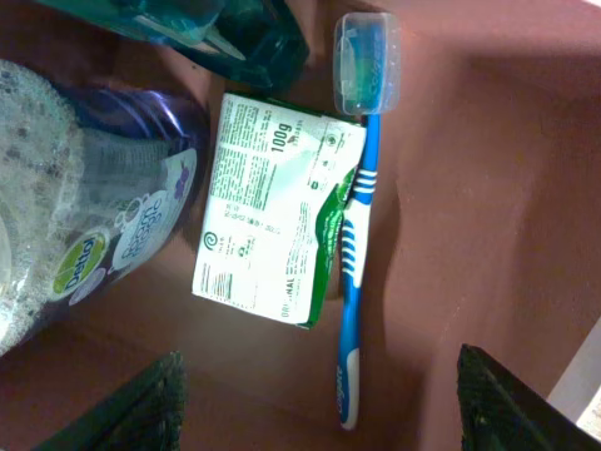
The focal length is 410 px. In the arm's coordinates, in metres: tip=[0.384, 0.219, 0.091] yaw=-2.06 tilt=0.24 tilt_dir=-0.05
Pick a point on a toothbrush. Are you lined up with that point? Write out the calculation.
Toothbrush: pixel (358, 207)
Where the gripper would land: (326, 271)
Gap right in the picture ≈ 0.012 m
Gap up in the picture ≈ 0.027 m
Picture right, in the arm's axes = (cos(yaw), sin(yaw)) = (cos(-2.06), sin(-2.06)) = (-0.470, -0.883)
Picture up, in the arm's axes = (-sin(yaw), cos(yaw)) = (0.883, -0.470)
Move = gap right * picture right + gap up * picture up = 0.012 * (-0.470, -0.883) + 0.027 * (0.883, -0.470) = (0.018, -0.023) m
Goal = tip + move = (0.384, 0.219) + (0.018, -0.023) = (0.402, 0.196) m
Length of the move = sqrt(0.018^2 + (-0.023)^2) = 0.029 m
Lined up (within 0.02 m)? 0.029 >= 0.02, so no
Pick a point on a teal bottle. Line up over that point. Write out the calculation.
Teal bottle: pixel (262, 55)
Where the gripper would land: (326, 271)
Gap right in the picture ≈ -0.023 m
Gap up in the picture ≈ 0.081 m
Picture right, in the arm's axes = (cos(yaw), sin(yaw)) = (cos(-2.06), sin(-2.06)) = (-0.470, -0.883)
Picture up, in the arm's axes = (-sin(yaw), cos(yaw)) = (0.883, -0.470)
Move = gap right * picture right + gap up * picture up = -0.023 * (-0.470, -0.883) + 0.081 * (0.883, -0.470) = (0.082, -0.018) m
Goal = tip + move = (0.384, 0.219) + (0.082, -0.018) = (0.466, 0.201) m
Length of the move = sqrt(0.082^2 + (-0.018)^2) = 0.084 m
Lined up to begin with (within 0.02 m)? 0.084 >= 0.02, so no
